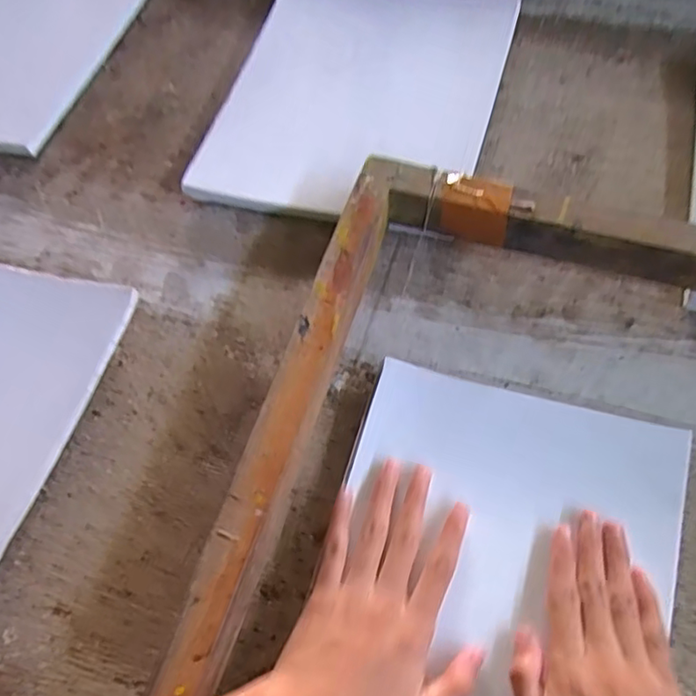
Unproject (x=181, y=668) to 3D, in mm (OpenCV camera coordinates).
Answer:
(-85, 164, 313)

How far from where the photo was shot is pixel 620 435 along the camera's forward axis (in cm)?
39.8

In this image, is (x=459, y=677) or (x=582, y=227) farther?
(x=582, y=227)

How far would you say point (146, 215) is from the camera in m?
0.527

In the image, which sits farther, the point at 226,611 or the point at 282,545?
the point at 282,545

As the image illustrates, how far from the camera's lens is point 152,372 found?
1.488ft

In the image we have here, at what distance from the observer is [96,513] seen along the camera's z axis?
407mm

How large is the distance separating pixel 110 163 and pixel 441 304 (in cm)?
32.3

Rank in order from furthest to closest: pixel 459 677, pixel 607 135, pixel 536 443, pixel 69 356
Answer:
1. pixel 607 135
2. pixel 69 356
3. pixel 536 443
4. pixel 459 677

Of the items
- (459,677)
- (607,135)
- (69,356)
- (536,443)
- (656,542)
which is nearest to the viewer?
(459,677)

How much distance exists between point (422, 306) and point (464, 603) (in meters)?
0.210

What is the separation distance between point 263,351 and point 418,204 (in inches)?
6.32

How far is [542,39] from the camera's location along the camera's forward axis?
0.582m

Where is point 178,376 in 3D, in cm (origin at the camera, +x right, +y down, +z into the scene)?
(-12.3, 2.1, 45.1)

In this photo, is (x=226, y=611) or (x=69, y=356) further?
(x=69, y=356)

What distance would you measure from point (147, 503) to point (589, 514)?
0.281 m

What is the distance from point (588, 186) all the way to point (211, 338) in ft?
1.078

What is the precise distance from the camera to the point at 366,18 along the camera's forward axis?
1.954ft

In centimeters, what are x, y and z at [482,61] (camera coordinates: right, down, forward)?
(12.4, -26.2, 56.9)

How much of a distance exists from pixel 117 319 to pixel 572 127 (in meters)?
0.411

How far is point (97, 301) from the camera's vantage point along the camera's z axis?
0.455 m

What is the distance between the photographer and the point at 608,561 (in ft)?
1.159

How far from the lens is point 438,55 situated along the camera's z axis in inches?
22.55
